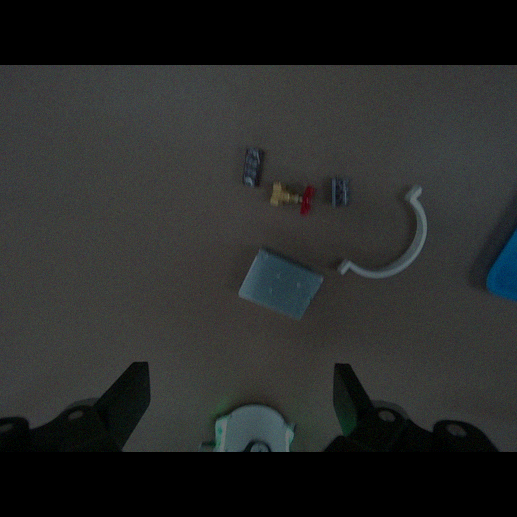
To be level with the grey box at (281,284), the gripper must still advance forty-one centimetres.
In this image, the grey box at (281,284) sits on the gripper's right.
